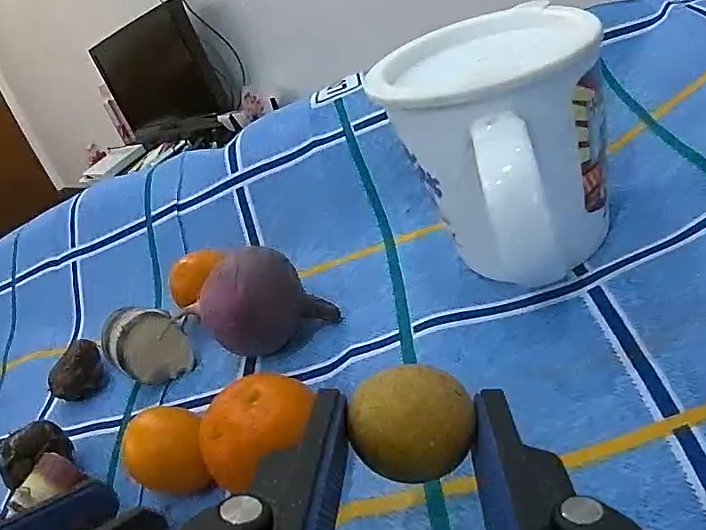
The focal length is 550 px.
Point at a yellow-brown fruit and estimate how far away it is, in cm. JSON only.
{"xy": [413, 436], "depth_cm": 10.5}
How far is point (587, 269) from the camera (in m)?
0.224
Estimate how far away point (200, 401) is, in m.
0.238
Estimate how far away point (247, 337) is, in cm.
23.3
